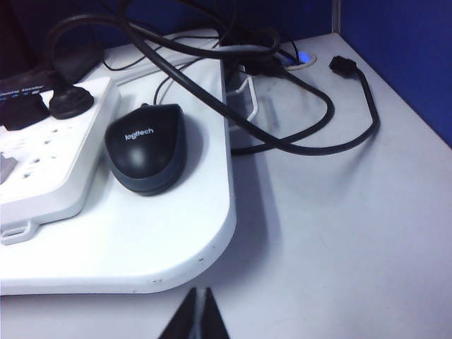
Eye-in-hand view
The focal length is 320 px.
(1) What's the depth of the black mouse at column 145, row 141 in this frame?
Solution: 8.6 in
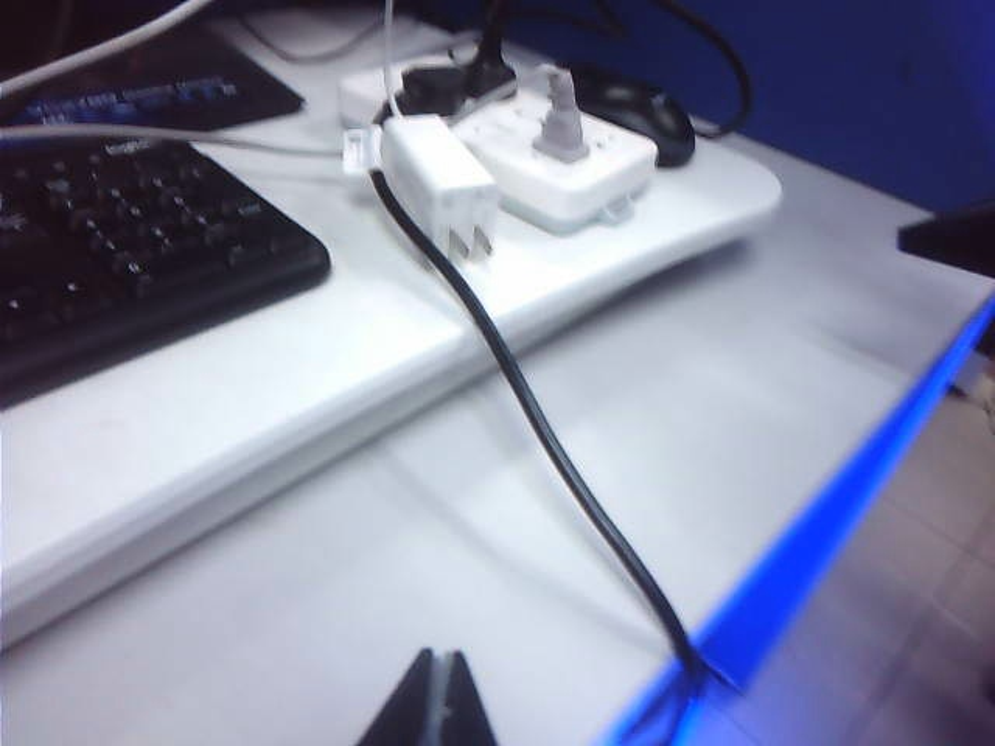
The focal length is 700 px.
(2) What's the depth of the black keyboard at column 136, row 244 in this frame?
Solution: 11.4 in
